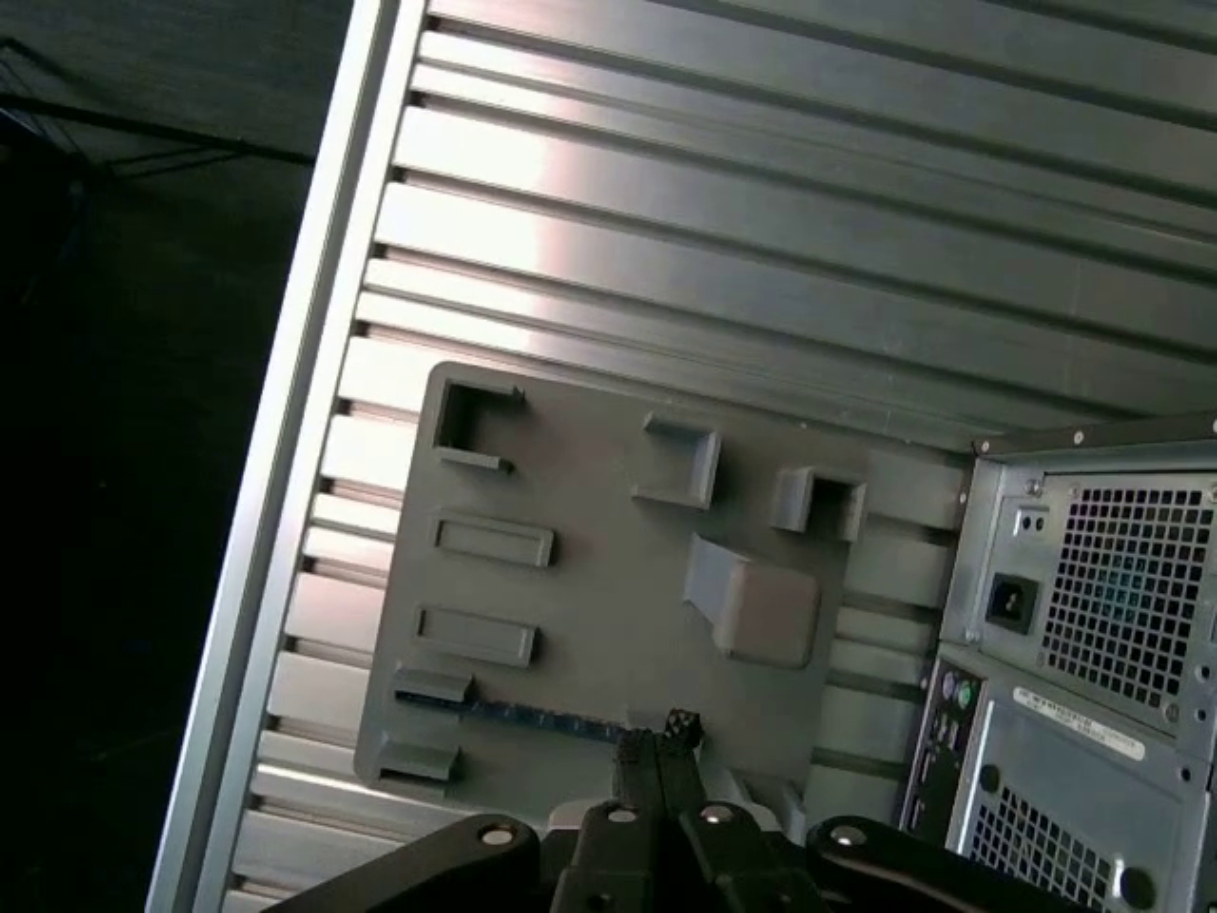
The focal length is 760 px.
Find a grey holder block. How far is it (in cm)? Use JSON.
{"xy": [763, 607], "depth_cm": 22.8}
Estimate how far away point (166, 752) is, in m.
1.157
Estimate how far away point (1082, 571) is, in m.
0.297
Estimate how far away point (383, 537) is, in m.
0.373
